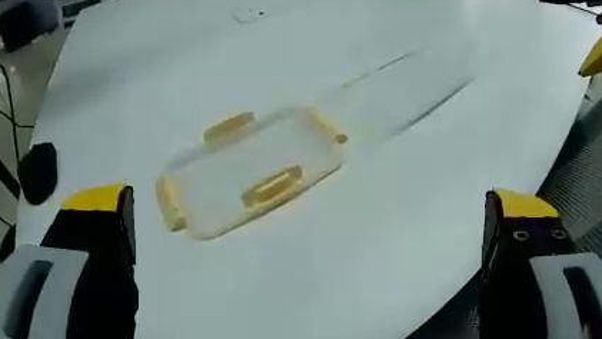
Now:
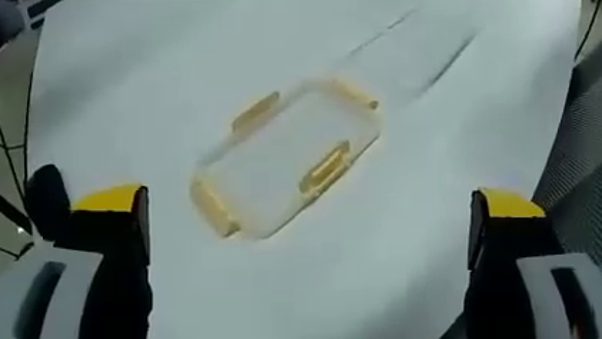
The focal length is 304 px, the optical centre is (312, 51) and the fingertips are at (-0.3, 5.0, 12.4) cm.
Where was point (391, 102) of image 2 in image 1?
[361, 138]
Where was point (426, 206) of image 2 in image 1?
[368, 242]
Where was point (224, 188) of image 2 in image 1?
[182, 189]
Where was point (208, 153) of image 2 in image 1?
[179, 157]
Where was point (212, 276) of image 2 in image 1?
[151, 262]
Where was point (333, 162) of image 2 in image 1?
[280, 183]
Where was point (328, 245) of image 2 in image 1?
[260, 258]
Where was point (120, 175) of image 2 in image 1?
[108, 164]
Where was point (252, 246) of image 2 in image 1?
[194, 244]
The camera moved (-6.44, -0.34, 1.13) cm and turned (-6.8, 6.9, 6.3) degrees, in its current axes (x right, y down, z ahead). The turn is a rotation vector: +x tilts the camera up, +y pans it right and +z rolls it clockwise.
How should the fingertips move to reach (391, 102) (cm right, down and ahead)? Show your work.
In image 1: (361, 138)
Lens distortion: small
With the camera's turn undone = (361, 138) rotated by (6.8, -6.9, -6.3) degrees = (330, 96)
Parallax in x = 330 - 391 = -61 px
Pixels from centre = 330 - 312 = 18 px
Depth = (focal length * move right - pixels from centre * move ahead) / parallax = (304 * (-6.44) - 18 * 1.13) / (-61) = (-1957.76 - 20.34) / (-61) = -1978.1 / (-61) = 32.4 cm
Right of the camera ~ 8.7 cm
Down from the camera ~ 5.6 cm
Offset = (right, down, depth) - fingertips = (8.7, 5.6, 32.4) - (-0.3, 5.0, 12.4) = (9.0, 0.6, 20.0) cm
If I closed now, would that point be between the fingertips? no
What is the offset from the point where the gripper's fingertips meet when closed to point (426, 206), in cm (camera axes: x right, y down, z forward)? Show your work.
In image 1: (368, 242)
Lens distortion: too large to triangulate
Depth by eye ~ 22.5 cm
Right of the camera ~ 9.9 cm
Down from the camera ~ 13.4 cm
Offset = (right, down, depth) - fingertips = (9.9, 13.4, 22.5) - (-0.3, 5.0, 12.4) = (10.2, 8.4, 10.1) cm
If I closed now, would that point be between the fingertips? no
